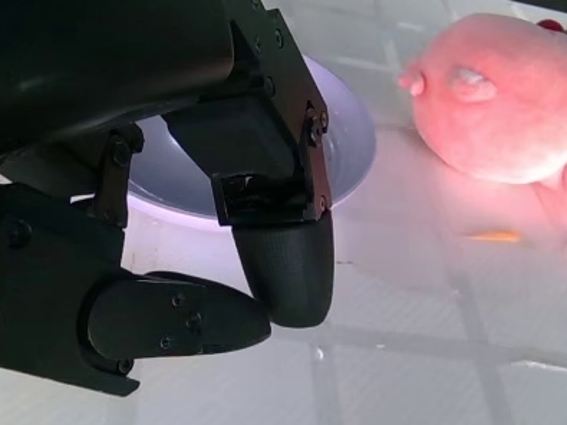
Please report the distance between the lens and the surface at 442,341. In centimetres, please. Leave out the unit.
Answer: 30.1
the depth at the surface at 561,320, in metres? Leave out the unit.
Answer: 0.335
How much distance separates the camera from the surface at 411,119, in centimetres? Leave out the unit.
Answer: 44.7
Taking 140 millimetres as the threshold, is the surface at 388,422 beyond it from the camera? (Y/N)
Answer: Y
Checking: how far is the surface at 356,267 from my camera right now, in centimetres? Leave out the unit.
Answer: 32.2
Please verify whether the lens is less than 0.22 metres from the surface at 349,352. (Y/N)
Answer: N
